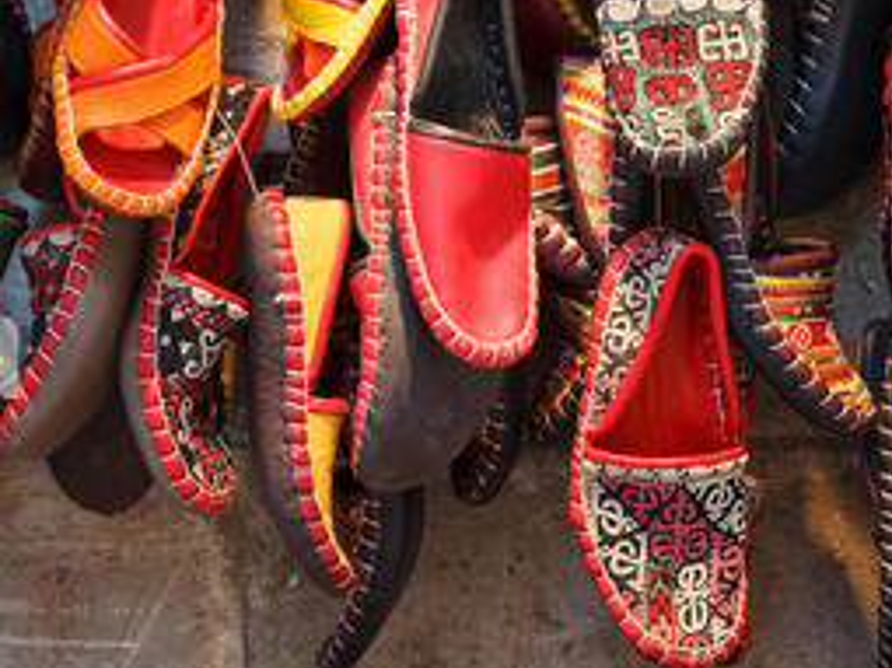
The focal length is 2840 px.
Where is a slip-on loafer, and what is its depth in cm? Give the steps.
Position in the image: (666, 456)
Edges: (652, 229), (676, 666)
Span in pixels = √((676 - 652)² + (666 - 229)²) = 438 px
Real span ≈ 24.2 cm
Distance = focal length · real span / span in pixels = 2840 · 24.2 / 438 = 156.9 cm
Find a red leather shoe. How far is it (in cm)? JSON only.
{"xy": [148, 40], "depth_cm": 160.6}
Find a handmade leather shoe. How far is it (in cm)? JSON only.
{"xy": [463, 141], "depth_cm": 156.2}
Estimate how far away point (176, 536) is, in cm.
170.2
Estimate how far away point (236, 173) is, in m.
1.631
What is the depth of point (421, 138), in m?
1.557
